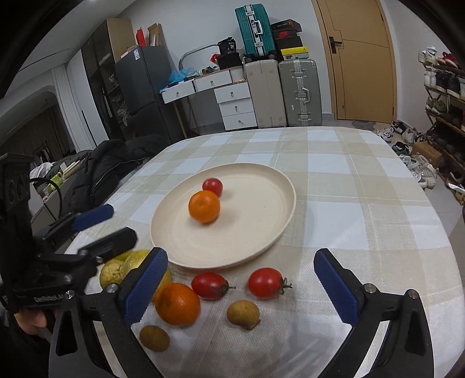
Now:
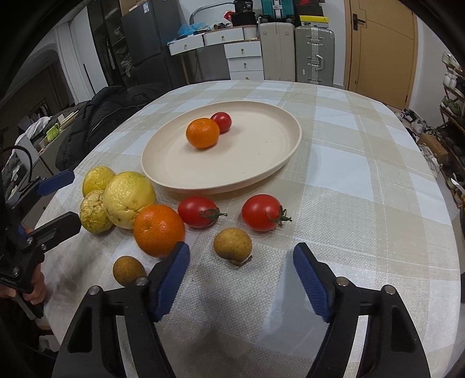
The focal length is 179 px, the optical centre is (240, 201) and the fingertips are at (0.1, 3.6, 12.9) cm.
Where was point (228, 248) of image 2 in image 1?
[239, 319]
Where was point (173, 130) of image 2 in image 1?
[176, 199]
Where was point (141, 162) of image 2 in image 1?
[150, 234]
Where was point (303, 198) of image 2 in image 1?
[302, 261]
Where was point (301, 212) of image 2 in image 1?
[301, 275]
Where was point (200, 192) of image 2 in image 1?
[209, 269]
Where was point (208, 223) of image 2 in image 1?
[220, 296]
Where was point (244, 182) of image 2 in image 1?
[248, 258]
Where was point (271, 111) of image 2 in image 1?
[266, 172]
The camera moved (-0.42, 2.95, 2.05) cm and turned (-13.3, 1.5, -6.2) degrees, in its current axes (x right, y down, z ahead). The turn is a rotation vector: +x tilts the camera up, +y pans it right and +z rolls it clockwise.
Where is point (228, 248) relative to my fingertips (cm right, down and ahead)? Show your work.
Match in image 1: (239, 319)
Lens distortion: too large to triangulate
Depth ≈ 11.0 cm
Right of the camera = (x − centre x) × depth / focal length = (228 − 240) × 11.0 / 179 = -0.7 cm
Down from the camera = (y − centre y) × depth / focal length = (248 − 201) × 11.0 / 179 = 2.9 cm
Offset = (right, down, depth) − fingertips = (-0.7, 2.9, 11.0) − (0.1, 3.6, 12.9) = (-0.8, -0.7, -1.9) cm
Between the fingers? maybe
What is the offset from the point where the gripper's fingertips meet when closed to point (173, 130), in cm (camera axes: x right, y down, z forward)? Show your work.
Match in image 1: (176, 199)
Lens distortion: too large to triangulate
Depth ≈ 24.6 cm
Right of the camera ≈ -10.3 cm
Down from the camera ≈ -10.9 cm
Offset = (right, down, depth) − fingertips = (-10.3, -10.9, 24.6) − (0.1, 3.6, 12.9) = (-10.4, -14.5, 11.7) cm
Between the fingers? no
